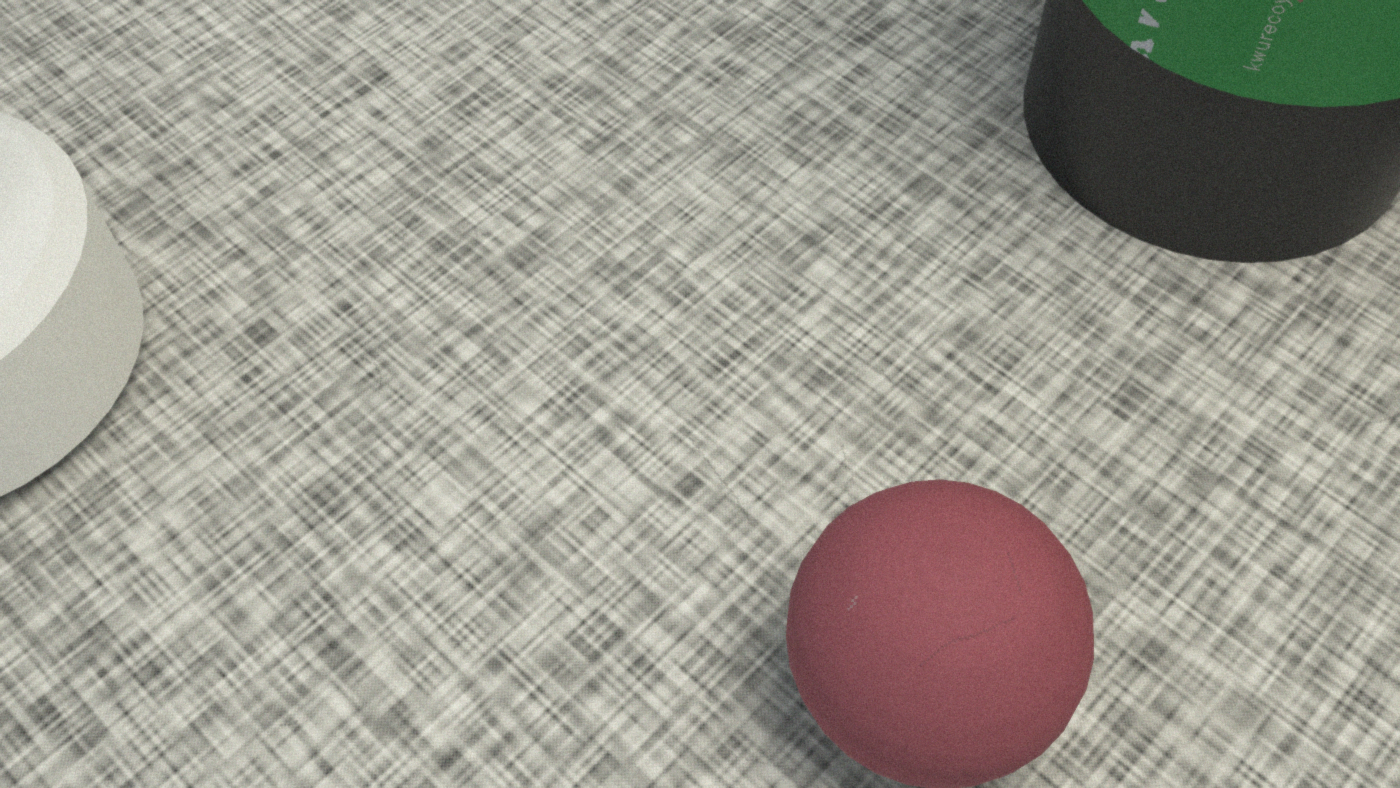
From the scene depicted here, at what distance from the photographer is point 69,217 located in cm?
22.8

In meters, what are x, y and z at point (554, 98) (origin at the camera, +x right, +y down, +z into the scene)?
(-0.030, -0.061, 0.289)

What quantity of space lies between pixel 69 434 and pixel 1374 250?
0.238m

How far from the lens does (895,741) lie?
0.595 ft

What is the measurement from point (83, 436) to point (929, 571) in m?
0.148

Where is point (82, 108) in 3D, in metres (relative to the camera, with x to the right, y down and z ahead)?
(-0.128, -0.059, 0.290)

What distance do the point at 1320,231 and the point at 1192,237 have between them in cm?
2.3

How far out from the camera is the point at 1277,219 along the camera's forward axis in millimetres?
252

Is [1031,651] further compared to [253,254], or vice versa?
[253,254]

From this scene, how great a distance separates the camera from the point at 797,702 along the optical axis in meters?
0.214

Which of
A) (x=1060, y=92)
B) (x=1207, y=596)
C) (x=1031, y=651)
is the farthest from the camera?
(x=1060, y=92)

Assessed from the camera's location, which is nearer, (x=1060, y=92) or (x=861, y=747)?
(x=861, y=747)

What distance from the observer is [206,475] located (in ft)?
0.784

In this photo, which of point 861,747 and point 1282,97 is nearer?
point 861,747

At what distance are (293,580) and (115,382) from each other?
0.050m

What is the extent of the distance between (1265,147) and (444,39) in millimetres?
167

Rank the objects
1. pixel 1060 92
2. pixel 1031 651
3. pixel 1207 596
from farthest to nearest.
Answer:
pixel 1060 92
pixel 1207 596
pixel 1031 651

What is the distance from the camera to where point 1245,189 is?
24.6cm

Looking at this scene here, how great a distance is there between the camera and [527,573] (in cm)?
22.7

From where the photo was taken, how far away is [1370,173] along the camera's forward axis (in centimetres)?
24.6

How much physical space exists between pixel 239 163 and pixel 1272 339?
0.660 feet

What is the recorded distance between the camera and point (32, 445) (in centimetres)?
23.0

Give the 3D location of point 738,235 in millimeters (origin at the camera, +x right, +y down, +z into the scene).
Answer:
(7, -30, 268)
